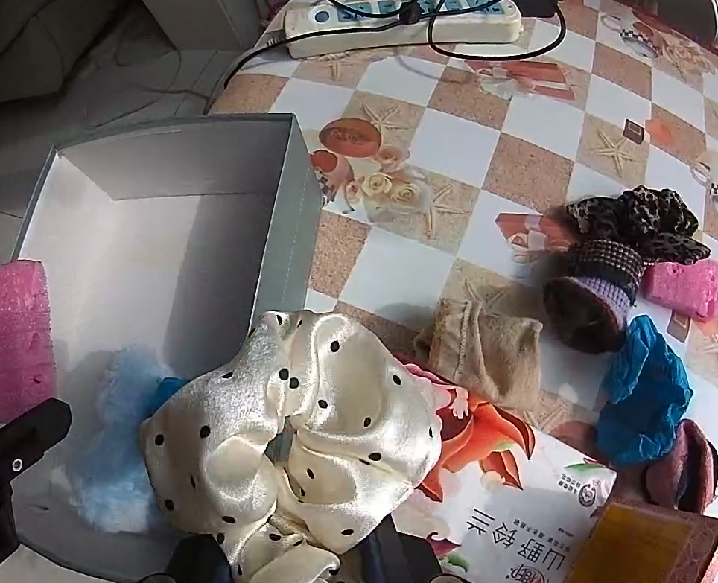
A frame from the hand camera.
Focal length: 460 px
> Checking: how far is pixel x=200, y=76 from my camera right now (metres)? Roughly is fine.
About 1.18 metres.
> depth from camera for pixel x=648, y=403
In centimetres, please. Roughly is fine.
About 25 centimetres.
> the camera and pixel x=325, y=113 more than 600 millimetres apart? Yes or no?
No.
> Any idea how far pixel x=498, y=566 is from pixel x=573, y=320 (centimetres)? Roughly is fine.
About 15 centimetres.
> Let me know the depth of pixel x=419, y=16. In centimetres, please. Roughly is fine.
About 36 centimetres.
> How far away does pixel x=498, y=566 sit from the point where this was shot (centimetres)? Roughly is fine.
About 20 centimetres.
